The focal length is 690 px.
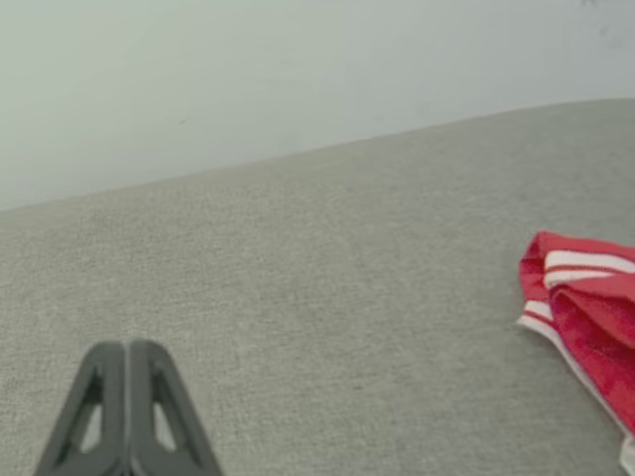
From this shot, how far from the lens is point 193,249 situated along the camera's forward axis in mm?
391

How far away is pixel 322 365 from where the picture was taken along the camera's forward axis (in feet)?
0.98

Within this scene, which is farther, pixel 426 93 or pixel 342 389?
pixel 426 93

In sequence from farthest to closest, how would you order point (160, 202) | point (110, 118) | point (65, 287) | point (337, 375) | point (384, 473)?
point (110, 118), point (160, 202), point (65, 287), point (337, 375), point (384, 473)

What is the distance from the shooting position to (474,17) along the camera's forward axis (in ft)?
2.20

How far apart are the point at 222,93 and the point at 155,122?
6.8cm

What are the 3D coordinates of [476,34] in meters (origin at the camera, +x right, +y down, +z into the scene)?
(0.131, -0.174, 0.678)

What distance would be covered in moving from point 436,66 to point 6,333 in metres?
0.48

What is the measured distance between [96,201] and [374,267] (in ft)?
0.73

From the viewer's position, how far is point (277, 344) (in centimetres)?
31.1

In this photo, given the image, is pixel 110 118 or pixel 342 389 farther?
pixel 110 118

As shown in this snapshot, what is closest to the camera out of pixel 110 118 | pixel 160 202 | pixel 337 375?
pixel 337 375

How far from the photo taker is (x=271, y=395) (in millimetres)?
283

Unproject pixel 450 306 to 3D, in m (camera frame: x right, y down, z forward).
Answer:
(0.057, 0.031, 0.330)

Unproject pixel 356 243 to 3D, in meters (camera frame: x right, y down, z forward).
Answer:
(0.019, 0.003, 0.378)

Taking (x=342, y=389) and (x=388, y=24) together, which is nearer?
(x=342, y=389)

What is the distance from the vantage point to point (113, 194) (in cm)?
48.9

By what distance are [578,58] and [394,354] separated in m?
0.49

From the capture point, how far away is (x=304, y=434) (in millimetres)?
266

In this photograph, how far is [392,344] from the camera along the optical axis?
0.31m

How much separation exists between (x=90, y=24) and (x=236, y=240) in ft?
1.07

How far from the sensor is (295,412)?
0.28 meters

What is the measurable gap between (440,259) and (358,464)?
0.443 feet
